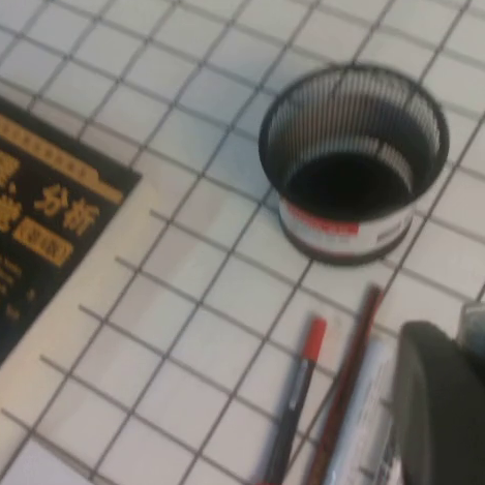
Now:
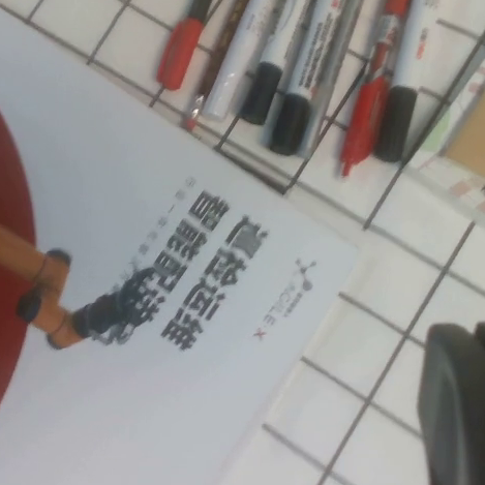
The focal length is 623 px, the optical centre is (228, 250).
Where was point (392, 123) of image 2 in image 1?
out of view
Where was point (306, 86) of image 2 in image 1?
out of view
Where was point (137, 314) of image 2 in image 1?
out of view
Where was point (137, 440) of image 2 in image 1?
out of view
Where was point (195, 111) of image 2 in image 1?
out of view
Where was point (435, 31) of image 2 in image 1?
out of view
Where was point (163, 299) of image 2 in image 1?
out of view
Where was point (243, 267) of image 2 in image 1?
out of view
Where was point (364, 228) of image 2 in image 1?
out of view
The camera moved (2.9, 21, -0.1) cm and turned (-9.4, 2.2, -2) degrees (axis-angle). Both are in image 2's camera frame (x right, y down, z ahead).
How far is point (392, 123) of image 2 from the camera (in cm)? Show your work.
Match in image 1: out of view, so can't triangulate
Estimated depth ≈ 34.5 cm
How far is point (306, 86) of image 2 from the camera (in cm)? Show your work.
Match in image 1: out of view, so can't triangulate
Estimated depth ≈ 35.2 cm
